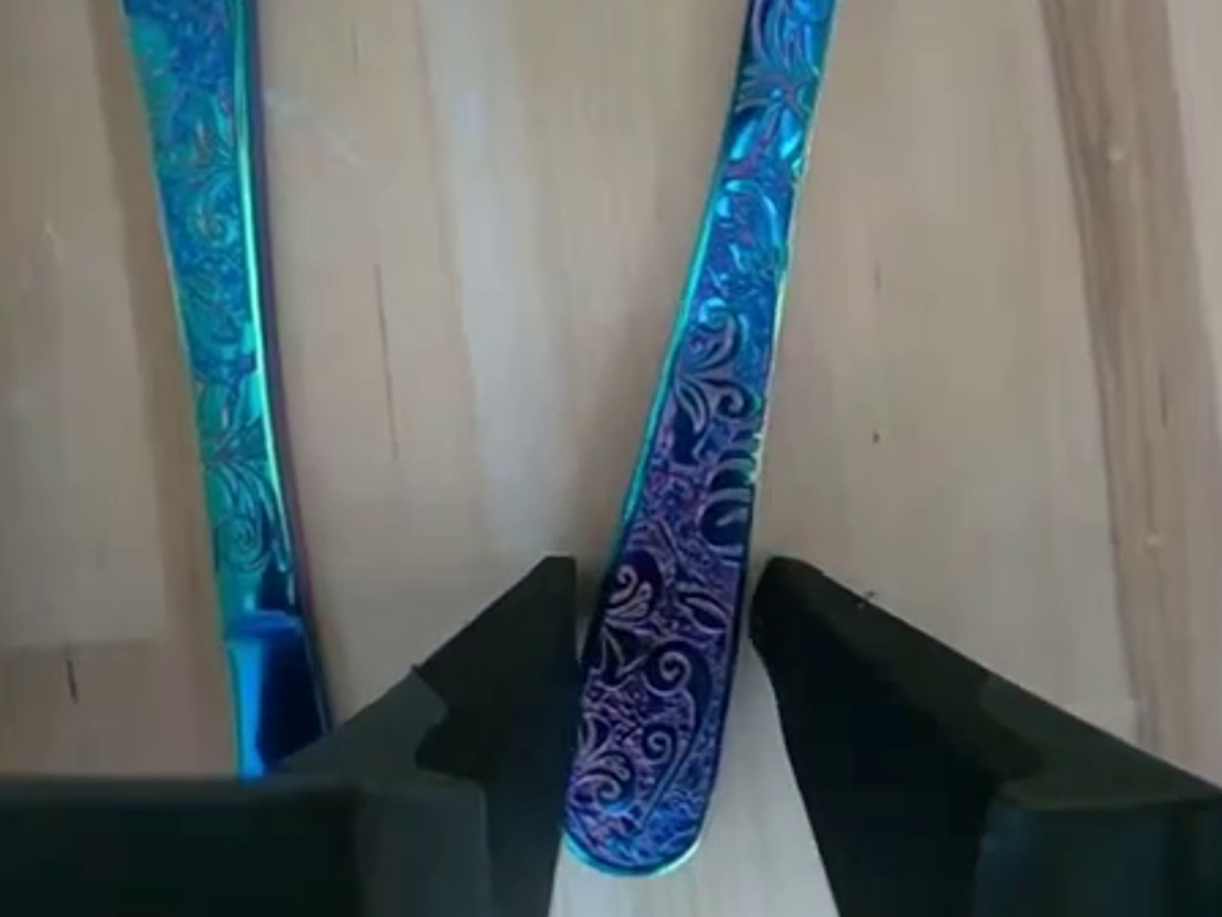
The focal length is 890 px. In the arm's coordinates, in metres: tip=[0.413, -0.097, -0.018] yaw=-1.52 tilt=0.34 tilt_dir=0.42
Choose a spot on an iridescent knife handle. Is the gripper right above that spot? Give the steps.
Iridescent knife handle: pixel (699, 481)
Spot straight below the gripper: (681, 599)
Gap right in the picture ≈ 0.003 m
Gap up in the picture ≈ 0.015 m
Picture right, in the arm's axes = (cos(yaw), sin(yaw)) = (cos(-1.52), sin(-1.52)) = (0.051, -0.999)
Picture up, in the arm's axes = (-sin(yaw), cos(yaw)) = (0.999, 0.051)
Move = gap right × picture right + gap up × picture up = 0.003 × (0.051, -0.999) + 0.015 × (0.999, 0.051) = (0.015, -0.002) m
Target = tip + move = (0.413, -0.097) + (0.015, -0.002) = (0.428, -0.099) m
Distance to move = √(0.015² + (-0.002)²) = 0.015 m
Lined up (within 0.02 m)? 0.015 < 0.02, so yes
